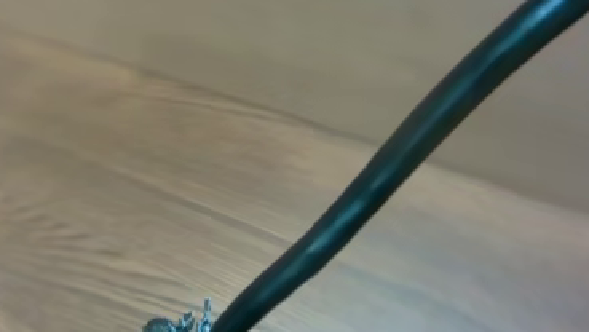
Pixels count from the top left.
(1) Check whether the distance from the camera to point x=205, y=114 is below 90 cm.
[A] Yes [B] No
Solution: [A] Yes
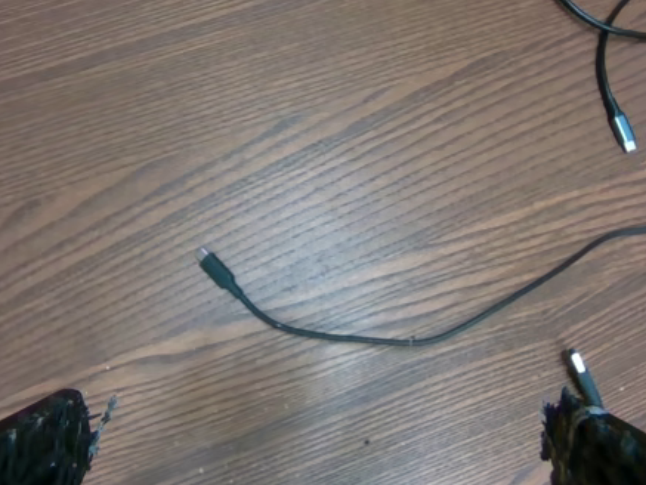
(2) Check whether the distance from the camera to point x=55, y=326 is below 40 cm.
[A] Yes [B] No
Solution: [A] Yes
